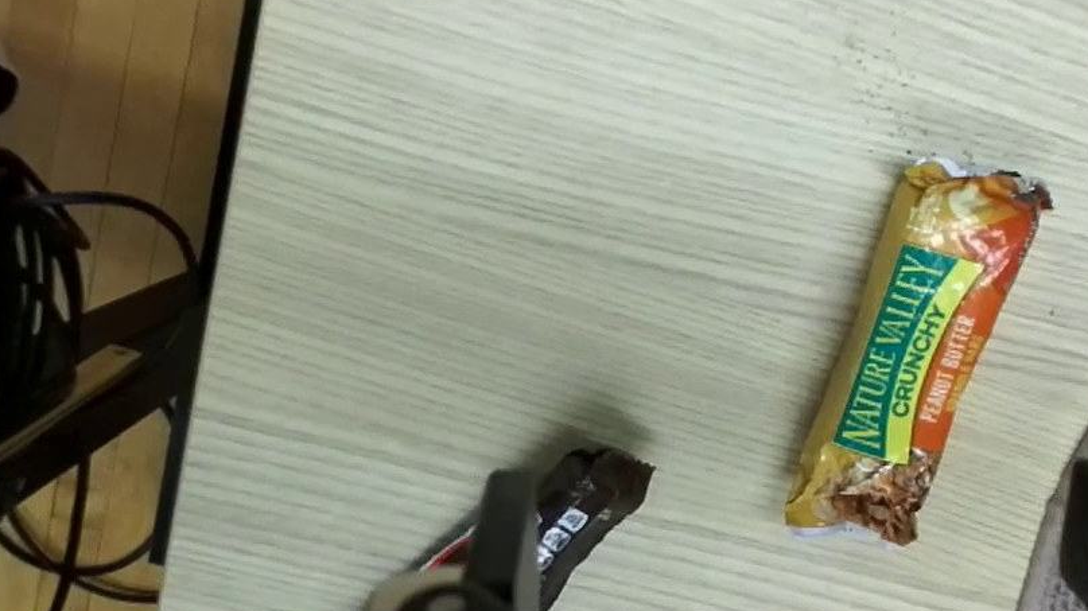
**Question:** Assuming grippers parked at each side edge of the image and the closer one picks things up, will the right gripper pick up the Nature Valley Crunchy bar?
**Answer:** Yes.

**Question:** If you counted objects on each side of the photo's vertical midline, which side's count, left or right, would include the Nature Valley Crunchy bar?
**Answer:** Right.

